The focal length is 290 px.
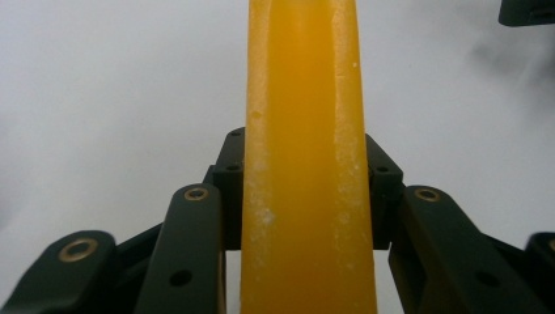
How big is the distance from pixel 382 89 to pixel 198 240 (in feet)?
0.651

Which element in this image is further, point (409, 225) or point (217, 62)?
point (217, 62)

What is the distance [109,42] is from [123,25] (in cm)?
1.8

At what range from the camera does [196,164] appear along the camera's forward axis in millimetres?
190

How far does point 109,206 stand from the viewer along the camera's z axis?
0.580 feet

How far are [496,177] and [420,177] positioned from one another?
0.059 metres

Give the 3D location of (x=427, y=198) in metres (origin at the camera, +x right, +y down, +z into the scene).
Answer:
(0.040, 0.011, 0.076)

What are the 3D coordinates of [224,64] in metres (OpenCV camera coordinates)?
(-0.040, -0.070, 0.215)

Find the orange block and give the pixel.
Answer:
[304,157]

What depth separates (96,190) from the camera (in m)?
0.179

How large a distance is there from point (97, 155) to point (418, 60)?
0.250m

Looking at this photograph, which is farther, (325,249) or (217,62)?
(217,62)

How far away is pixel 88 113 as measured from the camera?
19.5 cm

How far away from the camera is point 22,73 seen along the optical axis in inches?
7.86

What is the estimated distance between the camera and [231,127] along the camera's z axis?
0.200m

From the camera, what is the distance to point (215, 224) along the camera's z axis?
0.219 ft

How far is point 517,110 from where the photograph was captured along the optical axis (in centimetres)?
22.5

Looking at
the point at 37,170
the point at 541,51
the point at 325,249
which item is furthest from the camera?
the point at 541,51
